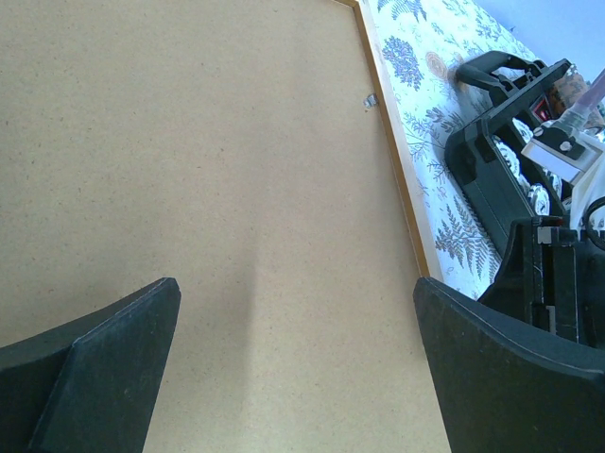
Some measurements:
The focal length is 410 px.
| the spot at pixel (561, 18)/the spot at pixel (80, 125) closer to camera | The spot at pixel (80, 125). |
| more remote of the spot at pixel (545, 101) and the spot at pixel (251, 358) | The spot at pixel (545, 101). |
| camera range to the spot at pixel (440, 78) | 447 millimetres. |
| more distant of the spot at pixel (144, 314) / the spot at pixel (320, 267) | The spot at pixel (320, 267). |
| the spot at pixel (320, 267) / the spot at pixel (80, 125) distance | 160 millimetres. |
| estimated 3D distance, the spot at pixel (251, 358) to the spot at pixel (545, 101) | 453 millimetres. |
